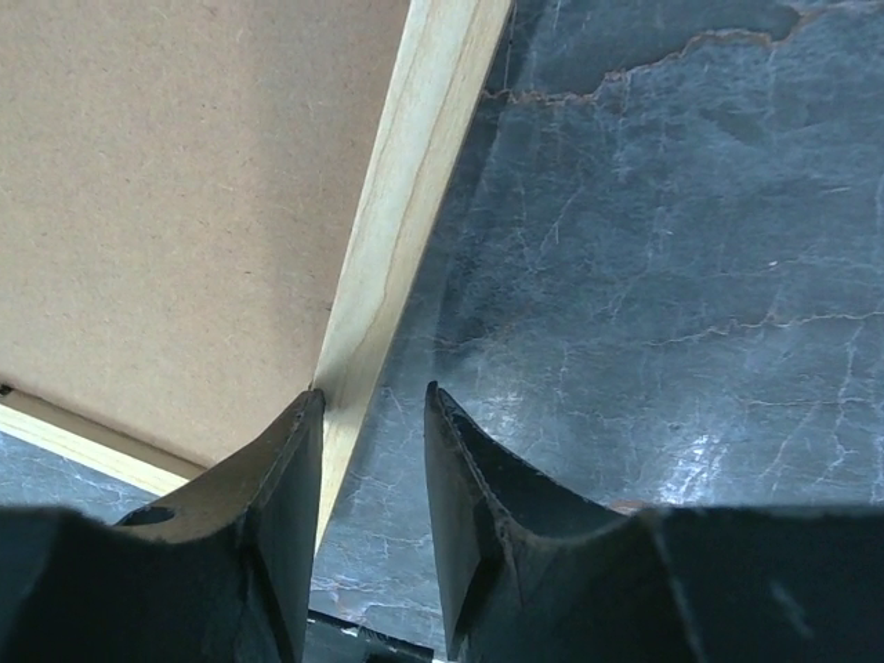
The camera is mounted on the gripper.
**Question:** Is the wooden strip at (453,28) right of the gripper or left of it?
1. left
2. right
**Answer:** 2. right

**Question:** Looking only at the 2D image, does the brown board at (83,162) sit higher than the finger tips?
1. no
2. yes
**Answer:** 2. yes

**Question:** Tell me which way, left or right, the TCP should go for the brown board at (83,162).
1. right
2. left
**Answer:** 2. left

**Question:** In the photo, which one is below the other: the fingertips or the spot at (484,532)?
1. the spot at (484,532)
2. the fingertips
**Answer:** 1. the spot at (484,532)

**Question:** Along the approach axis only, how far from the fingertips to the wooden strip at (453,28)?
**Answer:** 2.4 centimeters

